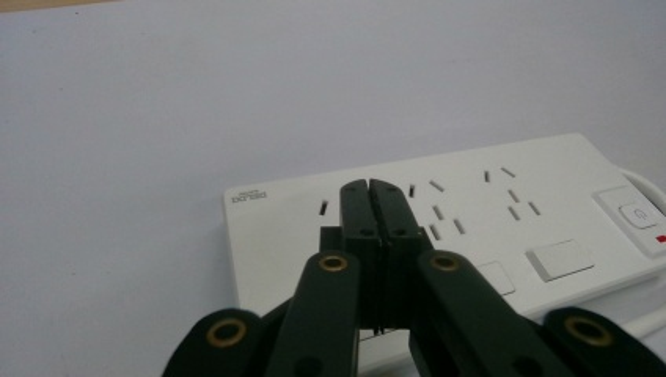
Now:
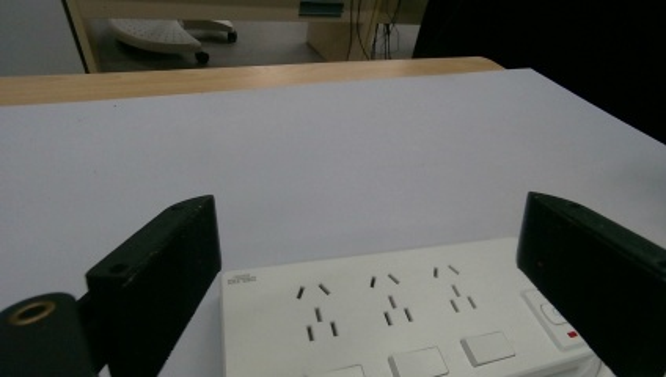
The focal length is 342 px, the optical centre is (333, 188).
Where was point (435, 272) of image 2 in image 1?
[487, 176]
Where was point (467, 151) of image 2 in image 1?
[505, 44]
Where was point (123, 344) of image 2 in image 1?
on the gripper
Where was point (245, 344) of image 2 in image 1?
[261, 271]
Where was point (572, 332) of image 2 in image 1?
[661, 236]
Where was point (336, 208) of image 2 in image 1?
[356, 114]
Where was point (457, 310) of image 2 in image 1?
[518, 218]
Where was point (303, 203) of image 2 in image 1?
[316, 110]
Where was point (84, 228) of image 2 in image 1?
[54, 153]
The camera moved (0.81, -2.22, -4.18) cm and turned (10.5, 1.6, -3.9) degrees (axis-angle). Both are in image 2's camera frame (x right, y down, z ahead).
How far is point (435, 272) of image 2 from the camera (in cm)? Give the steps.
In image 1: (487, 176)
Lens distortion: small
With the camera's turn undone = (487, 176) rotated by (-10.5, -1.6, 3.9) degrees = (476, 249)
Disparity in x = 476 − 435 = 41 px
Pixels from centre = 476 − 333 = 143 px
Depth = (focal length × move right − pixels from centre × move ahead) ÷ disparity = (342 × 0.81 − 143 × (-4.18)) ÷ 41 = (277.02 − (-597.74)) ÷ 41 = 874.76 ÷ 41 = 21.3 cm
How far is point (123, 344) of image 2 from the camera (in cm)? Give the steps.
In image 1: it moves with the camera, so can't triangulate
Depth ≈ 6.1 cm
